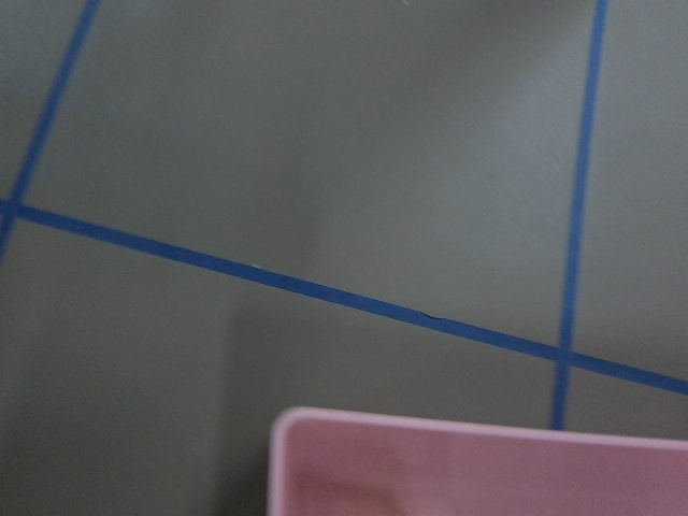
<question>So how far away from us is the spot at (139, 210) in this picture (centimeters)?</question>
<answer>35.3 cm.</answer>
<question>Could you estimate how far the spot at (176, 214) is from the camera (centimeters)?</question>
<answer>35.5 cm or so.</answer>
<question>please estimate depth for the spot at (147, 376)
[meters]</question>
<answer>I'd say 0.331 m.</answer>
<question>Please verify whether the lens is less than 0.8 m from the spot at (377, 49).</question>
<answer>Yes</answer>
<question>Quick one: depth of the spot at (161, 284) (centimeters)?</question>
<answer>Estimated at 34.4 cm.</answer>
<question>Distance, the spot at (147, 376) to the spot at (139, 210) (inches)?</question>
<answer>Approximately 4.6 in.</answer>
